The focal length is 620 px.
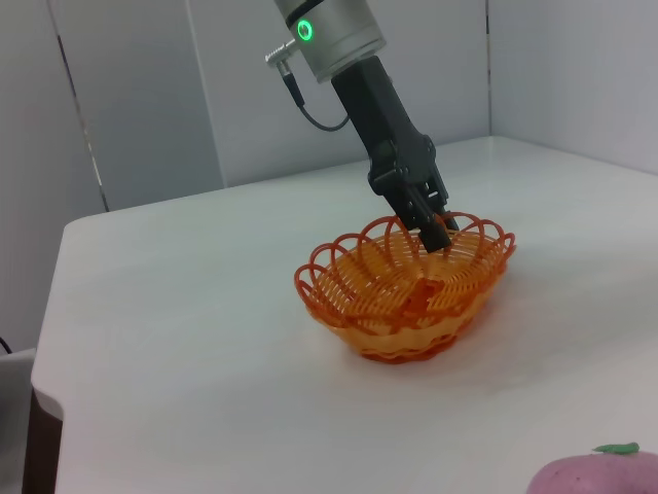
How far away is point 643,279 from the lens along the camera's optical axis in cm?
42.9

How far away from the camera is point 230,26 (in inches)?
29.72

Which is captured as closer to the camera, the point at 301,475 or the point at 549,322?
the point at 301,475

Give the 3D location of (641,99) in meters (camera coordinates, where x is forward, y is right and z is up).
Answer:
(0.634, 0.308, 0.151)

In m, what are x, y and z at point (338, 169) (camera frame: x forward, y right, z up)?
(0.843, 0.005, 0.108)

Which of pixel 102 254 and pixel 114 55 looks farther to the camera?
pixel 114 55

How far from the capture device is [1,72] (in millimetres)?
985

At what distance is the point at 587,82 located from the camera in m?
0.700

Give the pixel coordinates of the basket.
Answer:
[406, 292]

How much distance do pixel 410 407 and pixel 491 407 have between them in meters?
0.041

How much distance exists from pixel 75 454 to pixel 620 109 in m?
0.608

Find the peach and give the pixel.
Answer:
(596, 475)

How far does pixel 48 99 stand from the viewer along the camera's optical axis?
3.338 ft

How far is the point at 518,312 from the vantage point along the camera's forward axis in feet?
1.335

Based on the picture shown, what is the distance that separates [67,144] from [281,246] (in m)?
0.638

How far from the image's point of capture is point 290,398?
1.138ft

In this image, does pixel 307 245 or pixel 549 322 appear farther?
pixel 307 245

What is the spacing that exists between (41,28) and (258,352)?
0.821m

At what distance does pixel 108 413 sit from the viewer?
0.356 metres
